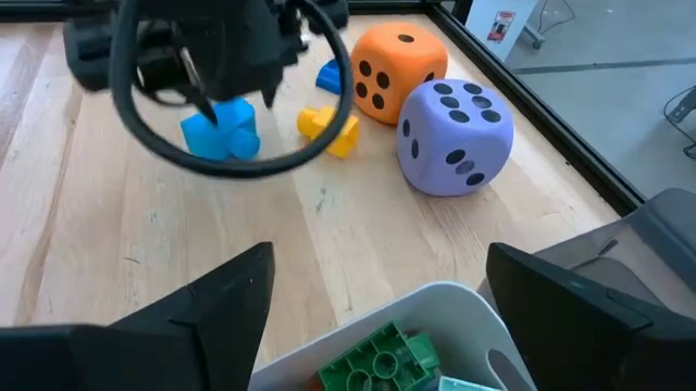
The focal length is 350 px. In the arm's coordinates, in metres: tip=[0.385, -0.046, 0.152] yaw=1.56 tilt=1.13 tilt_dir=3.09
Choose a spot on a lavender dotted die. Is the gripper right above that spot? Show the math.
Lavender dotted die: pixel (451, 137)
Where the gripper would land: (354, 365)
Offset right in the picture ≈ 0.073 m
Offset up in the picture ≈ 0.160 m
Picture right, in the arm's axes = (cos(yaw), sin(yaw)) = (cos(1.56), sin(1.56)) = (0.011, 1.000)
Picture up, in the arm's axes = (-sin(yaw), cos(yaw)) = (-1.000, 0.011)
Move = offset right * picture right + offset up * picture up = 0.073 * (0.011, 1.000) + 0.160 * (-1.000, 0.011) = (-0.159, 0.075) m
Target = tip + move = (0.385, -0.046) + (-0.159, 0.075) = (0.226, 0.029) m
Distance to move = sqrt((-0.159)^2 + 0.075^2) = 0.176 m
Lined up (within 0.02 m)? 0.176 >= 0.02, so no
